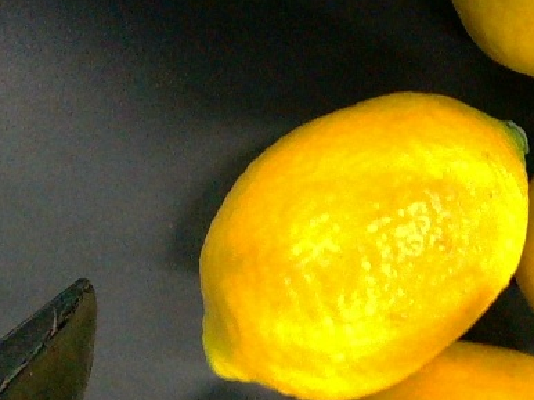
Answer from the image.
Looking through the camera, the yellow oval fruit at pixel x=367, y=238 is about 10 cm away.
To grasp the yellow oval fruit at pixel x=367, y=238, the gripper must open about 7 cm.
